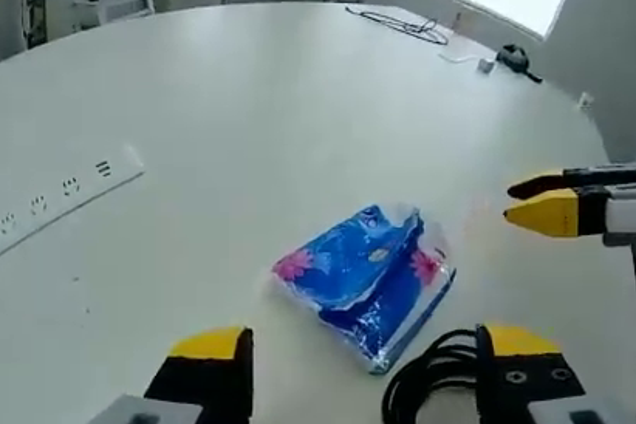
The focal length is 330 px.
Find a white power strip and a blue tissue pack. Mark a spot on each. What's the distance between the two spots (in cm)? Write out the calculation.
White power strip: at (113, 167), depth ≈ 26.1 cm
Blue tissue pack: at (375, 274), depth ≈ 23.5 cm
Offset across the image ≈ 27.7 cm
Depth offset = 26.1 - 23.5 = 2.6 cm
Total distance = √(offset across the image² + depth offset²) = √(27.7² + 2.6²) = 27.8 cm
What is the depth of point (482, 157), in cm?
49.5
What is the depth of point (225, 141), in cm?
34.2
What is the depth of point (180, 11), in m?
0.70
